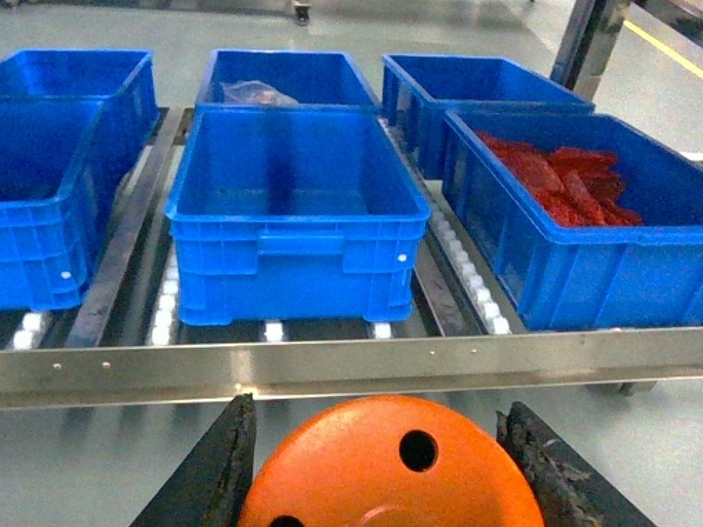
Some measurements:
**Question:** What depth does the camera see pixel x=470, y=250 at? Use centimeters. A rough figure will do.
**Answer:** about 97 cm

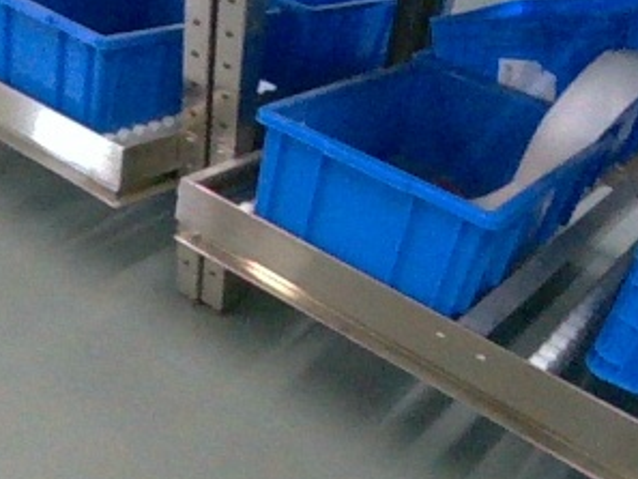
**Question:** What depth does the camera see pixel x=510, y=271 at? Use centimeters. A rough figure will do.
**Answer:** about 124 cm

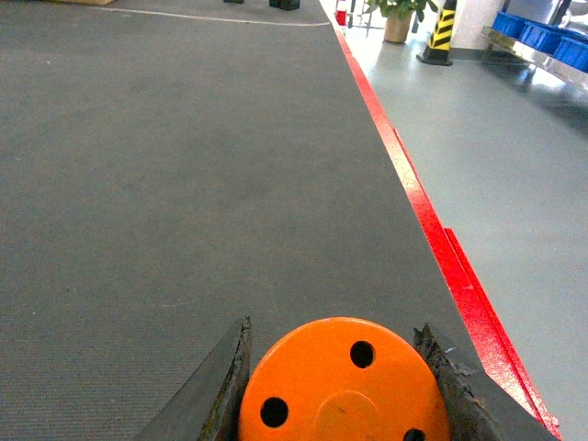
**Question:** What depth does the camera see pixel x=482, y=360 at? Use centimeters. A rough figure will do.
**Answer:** about 31 cm

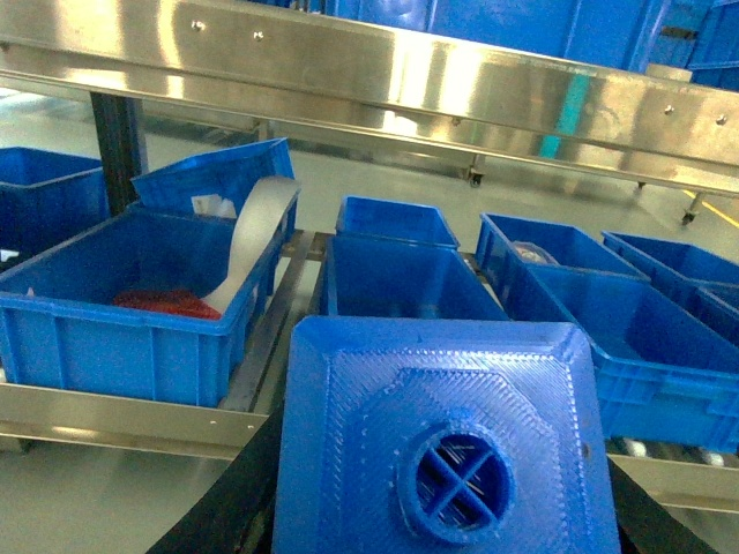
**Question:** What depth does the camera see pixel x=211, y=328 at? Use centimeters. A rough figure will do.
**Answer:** about 64 cm

